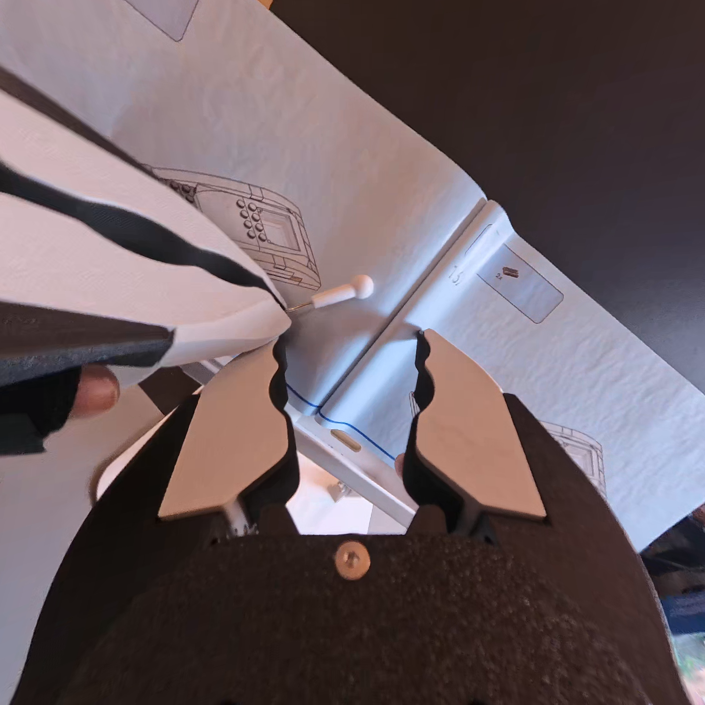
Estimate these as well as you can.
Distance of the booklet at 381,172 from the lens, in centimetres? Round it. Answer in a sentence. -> The camera sees the booklet at 381,172 at a depth of 12 cm.
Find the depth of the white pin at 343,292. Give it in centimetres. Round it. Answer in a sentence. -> The white pin at 343,292 lies at roughly 13 cm from the camera.
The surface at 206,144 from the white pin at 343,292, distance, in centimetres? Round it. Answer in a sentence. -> In the real scene, the surface at 206,144 and the white pin at 343,292 are separated by 9 cm, point to point.
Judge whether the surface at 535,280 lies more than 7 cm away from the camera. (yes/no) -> yes
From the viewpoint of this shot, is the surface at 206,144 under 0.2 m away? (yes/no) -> yes
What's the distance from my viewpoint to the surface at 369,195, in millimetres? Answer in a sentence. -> In this image, the depth of the surface at 369,195 is roughly 125 mm.
